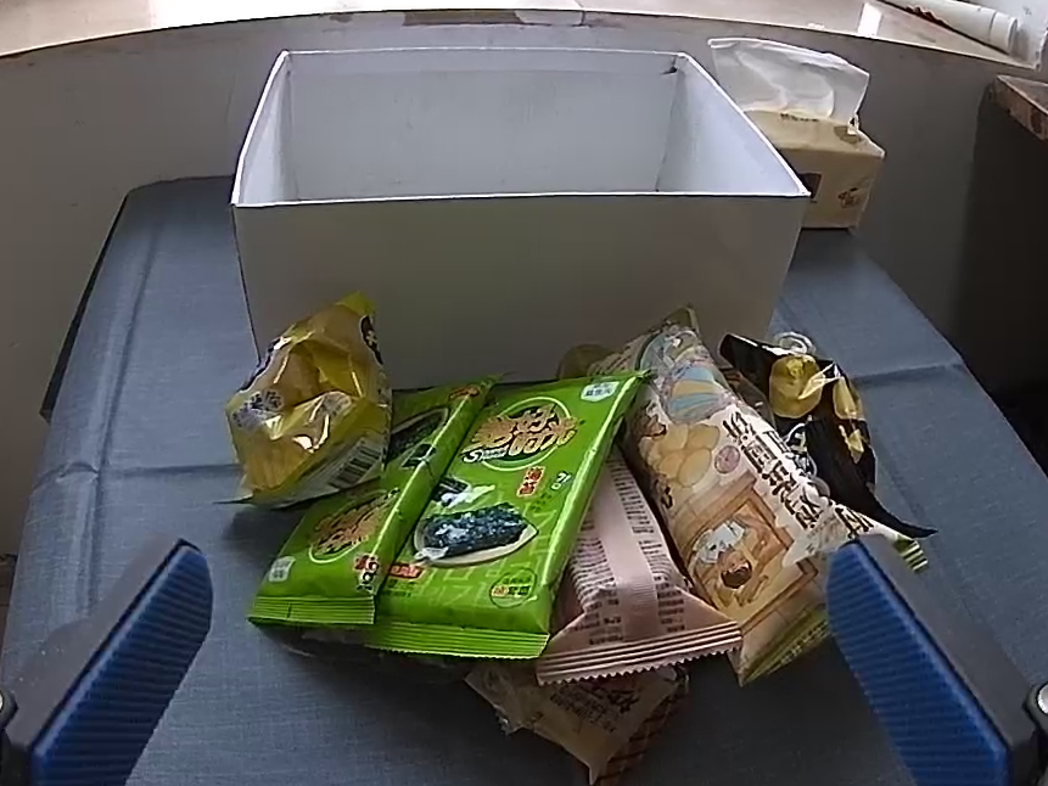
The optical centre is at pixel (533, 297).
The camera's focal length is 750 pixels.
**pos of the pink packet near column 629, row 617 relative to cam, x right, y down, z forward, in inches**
(1.4, 3.9, 9.4)

